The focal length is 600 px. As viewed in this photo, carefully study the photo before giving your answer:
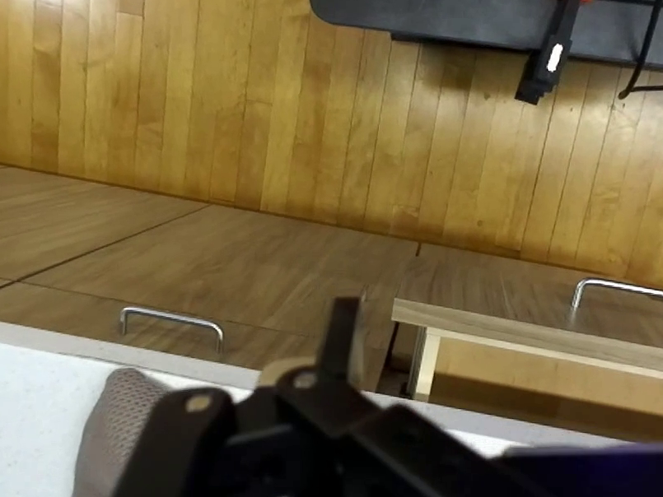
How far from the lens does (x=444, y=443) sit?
89 millimetres

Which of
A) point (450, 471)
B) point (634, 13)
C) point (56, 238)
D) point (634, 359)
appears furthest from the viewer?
point (56, 238)

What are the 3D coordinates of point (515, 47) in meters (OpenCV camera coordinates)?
(0.152, -0.167, 0.487)

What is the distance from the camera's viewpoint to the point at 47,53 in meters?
1.40

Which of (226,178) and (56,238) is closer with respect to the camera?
(56,238)

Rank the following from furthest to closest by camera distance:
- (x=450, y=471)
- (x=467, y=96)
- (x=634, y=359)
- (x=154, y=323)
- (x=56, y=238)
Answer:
(x=467, y=96)
(x=56, y=238)
(x=154, y=323)
(x=634, y=359)
(x=450, y=471)

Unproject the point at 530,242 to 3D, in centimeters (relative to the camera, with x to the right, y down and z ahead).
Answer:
(42.7, -1.4, 125.5)

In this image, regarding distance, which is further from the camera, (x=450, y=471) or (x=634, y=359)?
(x=634, y=359)

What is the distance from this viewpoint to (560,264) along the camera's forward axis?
1.25 metres

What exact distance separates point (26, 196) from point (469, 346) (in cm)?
94.1

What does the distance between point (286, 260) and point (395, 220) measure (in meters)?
0.37

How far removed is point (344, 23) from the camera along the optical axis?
0.51m

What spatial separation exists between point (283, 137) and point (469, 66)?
41.9 centimetres

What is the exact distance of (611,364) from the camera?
0.57 metres

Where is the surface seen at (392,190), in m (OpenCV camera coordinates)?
(0.132, -0.125, 1.295)

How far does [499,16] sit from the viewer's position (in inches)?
19.01

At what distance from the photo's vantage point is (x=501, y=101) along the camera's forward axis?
47.81 inches

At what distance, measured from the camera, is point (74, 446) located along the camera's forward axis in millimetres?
514

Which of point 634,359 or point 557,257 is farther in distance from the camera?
point 557,257

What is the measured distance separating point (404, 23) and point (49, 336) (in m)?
0.39

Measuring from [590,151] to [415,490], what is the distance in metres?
1.25

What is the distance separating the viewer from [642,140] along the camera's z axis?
1169 millimetres

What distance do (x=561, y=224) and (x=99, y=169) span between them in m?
1.02
